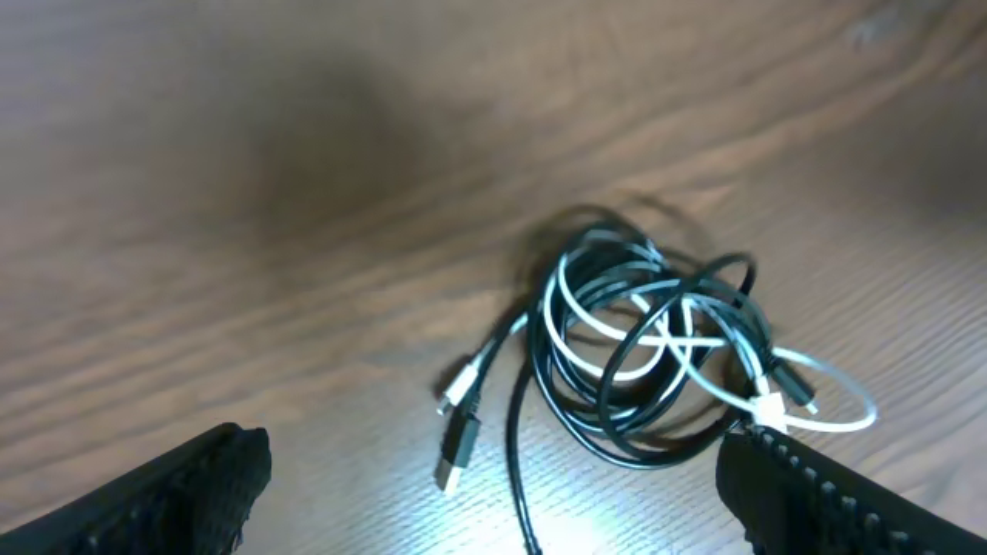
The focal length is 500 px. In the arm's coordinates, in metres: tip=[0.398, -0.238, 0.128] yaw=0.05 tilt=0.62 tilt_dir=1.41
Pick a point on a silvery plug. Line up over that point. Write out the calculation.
Silvery plug: at (460, 447)
Spot straight below the gripper: (450, 398)
Gap right in the image ≈ 0.004 m
Gap up in the image ≈ -0.020 m
Image right, in the arm's axes = (cos(yaw), sin(yaw)) = (cos(0.05), sin(0.05)) = (0.999, 0.050)
Image up, in the arm's axes = (-sin(yaw), cos(yaw)) = (-0.050, 0.999)
Move = gap right · image right + gap up · image up = 0.004 · (0.999, 0.050) + (-0.020) · (-0.050, 0.999) = (0.005, -0.020) m
New position = tip + move = (0.398, -0.238) + (0.005, -0.020) = (0.403, -0.258) m
Length of the move = √(0.005² + (-0.020)²) = 0.021 m
Lined up before the move (within 0.02 m)? 0.021 ≥ 0.02, so no
